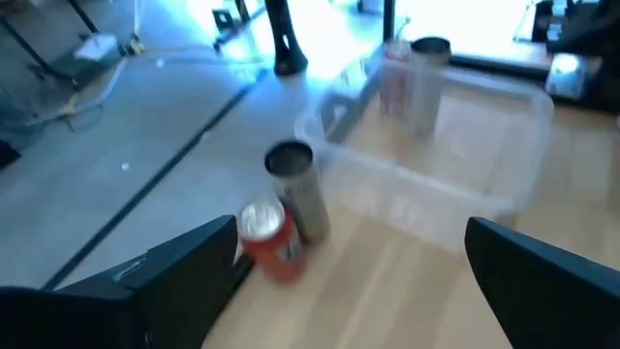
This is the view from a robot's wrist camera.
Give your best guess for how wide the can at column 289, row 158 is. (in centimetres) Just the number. 4.8
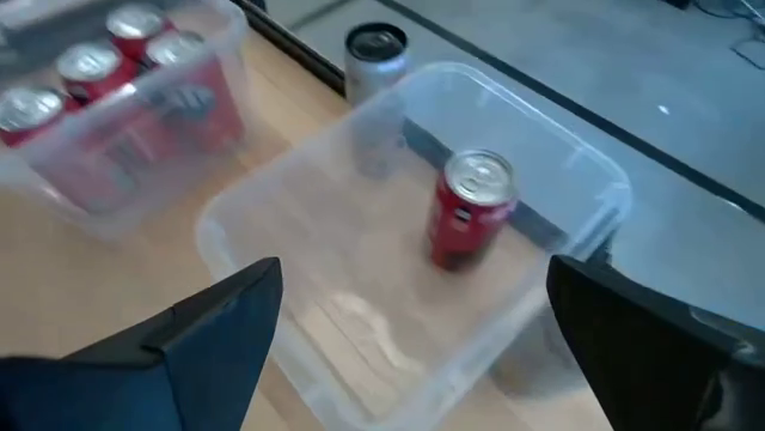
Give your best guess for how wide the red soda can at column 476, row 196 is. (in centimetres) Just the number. 5.9
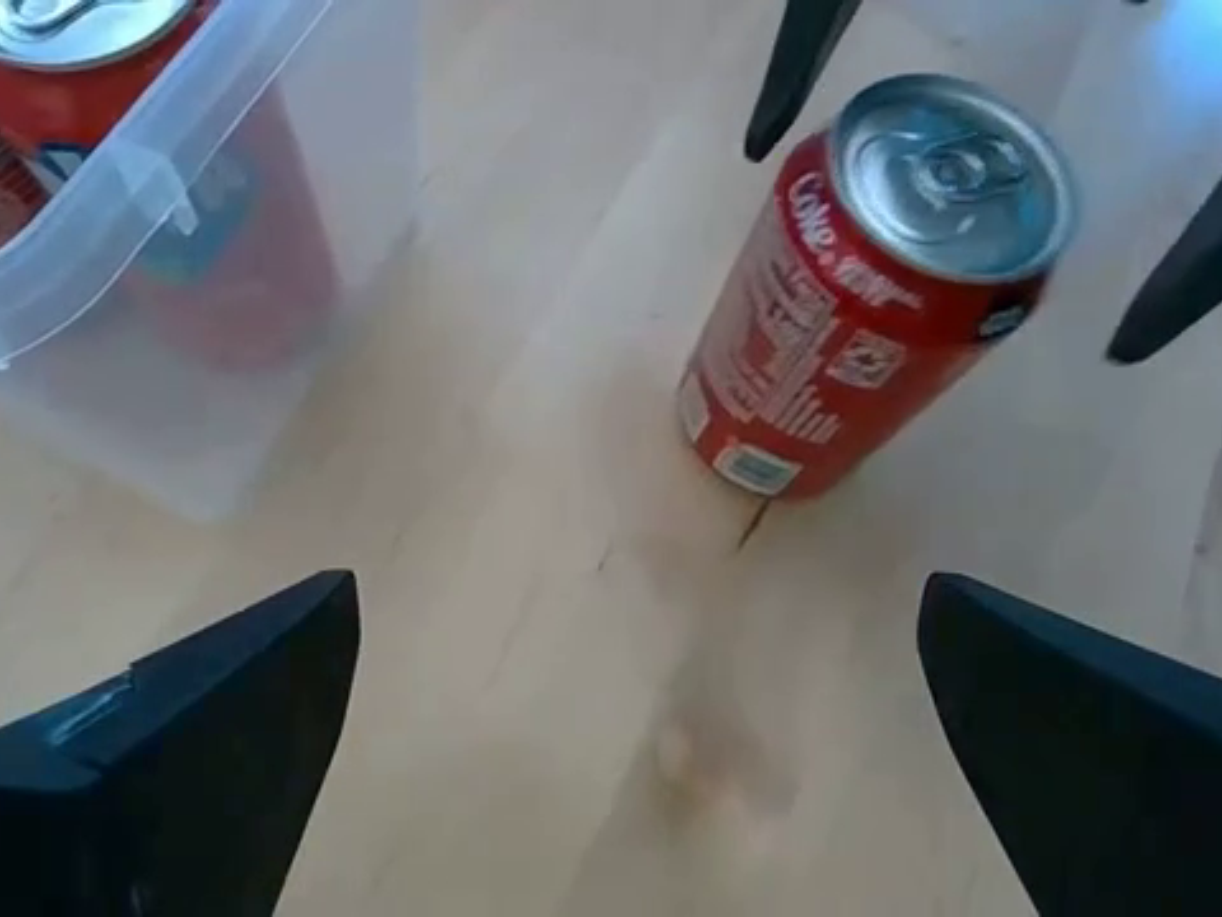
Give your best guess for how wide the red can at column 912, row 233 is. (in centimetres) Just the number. 6.0
